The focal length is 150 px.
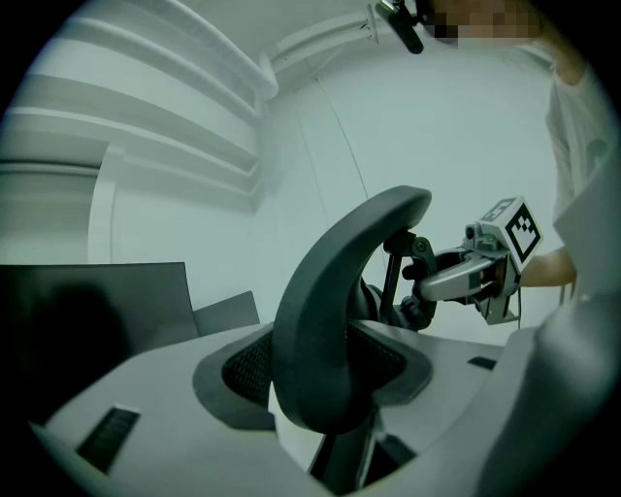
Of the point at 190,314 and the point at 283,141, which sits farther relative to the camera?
the point at 283,141

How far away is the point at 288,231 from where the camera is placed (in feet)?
3.612

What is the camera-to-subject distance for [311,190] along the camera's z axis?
1.026m

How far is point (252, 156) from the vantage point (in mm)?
1107

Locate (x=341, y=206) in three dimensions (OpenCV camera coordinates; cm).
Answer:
(19.8, -27.4, 94.8)

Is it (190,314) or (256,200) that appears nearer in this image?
(190,314)

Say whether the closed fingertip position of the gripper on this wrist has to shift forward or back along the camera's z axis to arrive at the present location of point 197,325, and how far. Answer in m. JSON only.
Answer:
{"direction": "forward", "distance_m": 0.383}

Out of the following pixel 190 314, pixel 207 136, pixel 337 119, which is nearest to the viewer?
pixel 190 314

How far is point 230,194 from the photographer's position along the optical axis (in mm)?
1027

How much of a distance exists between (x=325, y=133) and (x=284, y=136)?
38.7 centimetres

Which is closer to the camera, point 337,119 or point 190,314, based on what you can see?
point 190,314

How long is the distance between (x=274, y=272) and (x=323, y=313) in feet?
3.692

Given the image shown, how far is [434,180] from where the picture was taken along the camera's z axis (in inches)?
27.59

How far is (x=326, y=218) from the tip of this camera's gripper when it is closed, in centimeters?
91.8

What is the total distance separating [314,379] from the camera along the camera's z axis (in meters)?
0.076

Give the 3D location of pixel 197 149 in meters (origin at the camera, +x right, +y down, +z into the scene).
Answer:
(-0.782, -0.675, 0.741)

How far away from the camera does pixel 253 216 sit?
122.6cm

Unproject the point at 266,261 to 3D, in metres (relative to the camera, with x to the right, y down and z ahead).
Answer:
(-0.373, 0.120, 1.179)

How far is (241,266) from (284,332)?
1.096 m

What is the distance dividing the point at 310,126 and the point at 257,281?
1361 millimetres

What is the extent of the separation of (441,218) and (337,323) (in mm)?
1000

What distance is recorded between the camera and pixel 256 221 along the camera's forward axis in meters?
1.214

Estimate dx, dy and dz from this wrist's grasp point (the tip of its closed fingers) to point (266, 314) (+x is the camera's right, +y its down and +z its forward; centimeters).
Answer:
(-34.8, 45.2, 91.3)

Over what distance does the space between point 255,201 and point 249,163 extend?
1.207ft

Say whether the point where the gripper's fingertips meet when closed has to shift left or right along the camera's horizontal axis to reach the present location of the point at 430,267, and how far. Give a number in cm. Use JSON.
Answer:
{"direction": "right", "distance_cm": 13.6}

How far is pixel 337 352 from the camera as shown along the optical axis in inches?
3.36

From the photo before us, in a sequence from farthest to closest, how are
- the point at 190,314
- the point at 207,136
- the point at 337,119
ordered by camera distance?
the point at 337,119, the point at 207,136, the point at 190,314
